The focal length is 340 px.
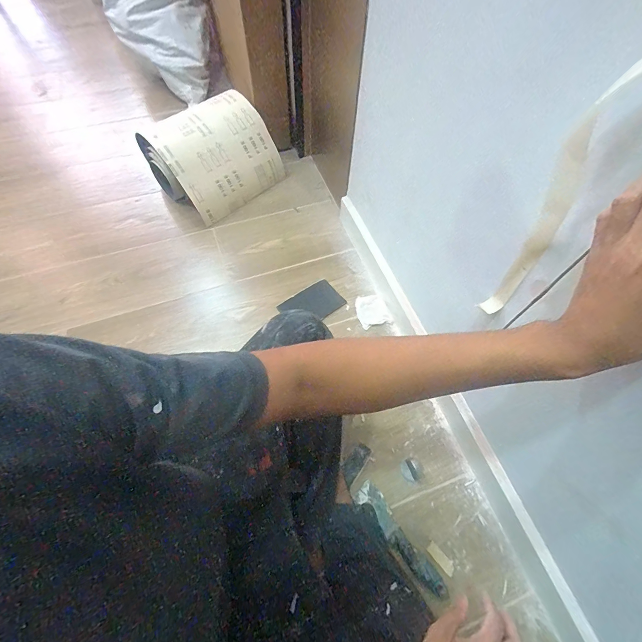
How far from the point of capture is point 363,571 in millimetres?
534

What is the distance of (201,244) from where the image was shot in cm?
110.5

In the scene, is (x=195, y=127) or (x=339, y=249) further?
(x=195, y=127)

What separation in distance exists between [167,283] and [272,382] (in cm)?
82.8

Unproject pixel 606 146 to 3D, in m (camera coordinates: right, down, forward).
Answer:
(0.258, -0.157, 0.304)

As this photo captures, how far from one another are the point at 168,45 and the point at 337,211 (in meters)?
1.728

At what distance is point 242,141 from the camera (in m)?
1.225

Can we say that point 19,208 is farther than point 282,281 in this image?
Yes

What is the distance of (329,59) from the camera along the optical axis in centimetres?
115.0

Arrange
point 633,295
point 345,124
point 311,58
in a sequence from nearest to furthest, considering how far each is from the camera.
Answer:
point 633,295 → point 311,58 → point 345,124

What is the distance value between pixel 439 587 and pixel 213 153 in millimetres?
1360

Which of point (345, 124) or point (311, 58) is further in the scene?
point (345, 124)

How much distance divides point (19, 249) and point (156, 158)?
0.567m

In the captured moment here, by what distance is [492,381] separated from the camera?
31.7cm

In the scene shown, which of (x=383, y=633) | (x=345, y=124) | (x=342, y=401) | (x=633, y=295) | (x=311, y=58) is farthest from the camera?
(x=345, y=124)

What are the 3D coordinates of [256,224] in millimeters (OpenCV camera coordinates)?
(-222, -336, 1170)

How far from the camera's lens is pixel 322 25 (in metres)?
1.075

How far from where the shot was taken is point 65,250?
1.131 metres

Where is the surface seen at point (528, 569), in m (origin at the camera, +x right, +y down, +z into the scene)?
(0.411, 0.492, 0.667)

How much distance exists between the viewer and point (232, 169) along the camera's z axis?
3.883 ft

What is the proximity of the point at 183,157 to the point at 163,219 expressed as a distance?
0.221 m

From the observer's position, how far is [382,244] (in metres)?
1.096

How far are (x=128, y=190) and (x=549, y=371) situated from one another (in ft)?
4.909
